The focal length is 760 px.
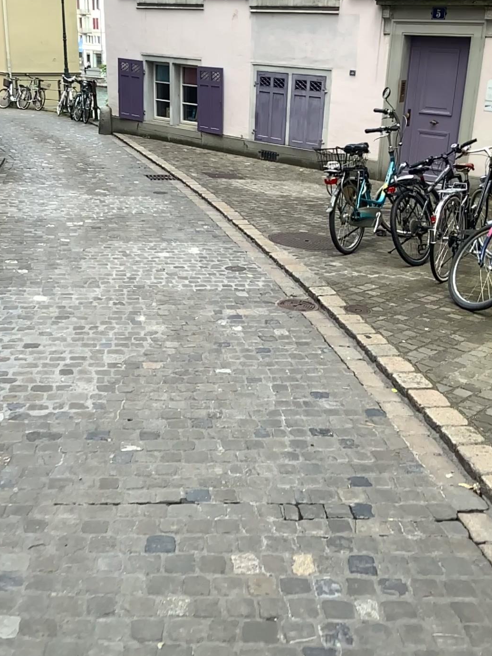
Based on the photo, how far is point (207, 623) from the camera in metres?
2.20

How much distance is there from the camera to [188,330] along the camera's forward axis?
4.69 m

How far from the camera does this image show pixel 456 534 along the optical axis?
2.73 m

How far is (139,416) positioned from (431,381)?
1582mm

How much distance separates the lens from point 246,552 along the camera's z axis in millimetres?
2547

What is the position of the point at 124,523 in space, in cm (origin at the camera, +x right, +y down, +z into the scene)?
(-42, 68, 266)

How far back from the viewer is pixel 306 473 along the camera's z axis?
10.2 ft

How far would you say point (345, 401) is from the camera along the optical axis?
12.5 ft

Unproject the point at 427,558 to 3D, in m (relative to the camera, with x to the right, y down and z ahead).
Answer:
(0.61, 0.78, 2.58)

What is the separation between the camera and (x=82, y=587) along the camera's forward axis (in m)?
2.32

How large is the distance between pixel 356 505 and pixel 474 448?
28.3 inches

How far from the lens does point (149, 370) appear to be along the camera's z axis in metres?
4.04

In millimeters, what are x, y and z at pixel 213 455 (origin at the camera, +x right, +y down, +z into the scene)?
(-135, 536, 3197)

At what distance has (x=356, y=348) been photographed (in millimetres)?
4532
